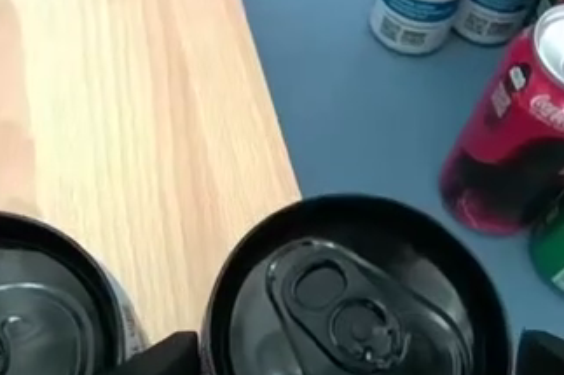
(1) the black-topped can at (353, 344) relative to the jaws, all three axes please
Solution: 0 cm to the left, 1 cm up and 1 cm back, gripper frame.
